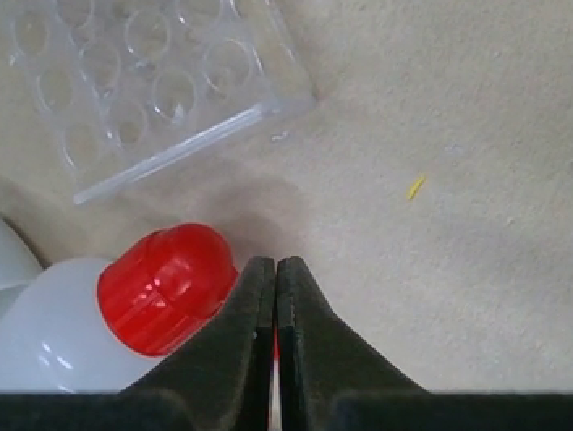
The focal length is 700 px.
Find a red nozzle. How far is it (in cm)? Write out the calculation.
Pixel: (167, 282)
Endpoints: (112, 331), (222, 240)
Size in the image = √((222 − 112)² + (331 − 240)²) = 143 px
Real size ≈ 4.2 cm
Distance = focal length × real size / size in the image = 700 × 4.2 / 143 = 20.6 cm
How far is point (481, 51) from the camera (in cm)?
19.8
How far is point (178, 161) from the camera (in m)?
0.242
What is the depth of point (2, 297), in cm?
24.8
